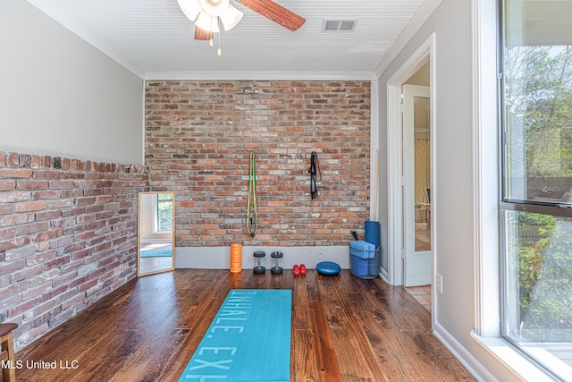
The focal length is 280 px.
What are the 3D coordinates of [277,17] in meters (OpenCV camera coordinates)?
(-0.06, -1.20, 1.92)

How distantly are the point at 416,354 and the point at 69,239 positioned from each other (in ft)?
9.69

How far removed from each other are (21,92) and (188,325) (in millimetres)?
2191

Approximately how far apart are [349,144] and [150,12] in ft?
8.72

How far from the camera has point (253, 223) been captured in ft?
12.5

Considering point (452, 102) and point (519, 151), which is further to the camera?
point (452, 102)

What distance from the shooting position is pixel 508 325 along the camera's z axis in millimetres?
1631

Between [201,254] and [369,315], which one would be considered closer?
[369,315]

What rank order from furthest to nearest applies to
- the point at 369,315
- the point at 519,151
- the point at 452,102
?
the point at 369,315
the point at 452,102
the point at 519,151

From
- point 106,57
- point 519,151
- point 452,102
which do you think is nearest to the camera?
point 519,151

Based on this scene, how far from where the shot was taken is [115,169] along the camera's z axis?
124 inches

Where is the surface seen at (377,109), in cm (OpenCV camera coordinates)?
(124, -110, 376)

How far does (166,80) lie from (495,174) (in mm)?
3883

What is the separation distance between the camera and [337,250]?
382cm

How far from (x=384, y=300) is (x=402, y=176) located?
1.40 m

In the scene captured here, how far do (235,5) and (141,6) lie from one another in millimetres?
801

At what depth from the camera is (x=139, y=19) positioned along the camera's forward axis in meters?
2.54

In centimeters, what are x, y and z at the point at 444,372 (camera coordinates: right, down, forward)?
(99, 113, 173)

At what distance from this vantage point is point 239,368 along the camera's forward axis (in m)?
1.74

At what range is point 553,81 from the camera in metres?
1.36

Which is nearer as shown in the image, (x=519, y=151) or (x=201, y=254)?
(x=519, y=151)

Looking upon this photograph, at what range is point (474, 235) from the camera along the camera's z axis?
1.71 m

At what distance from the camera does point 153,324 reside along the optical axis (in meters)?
2.32
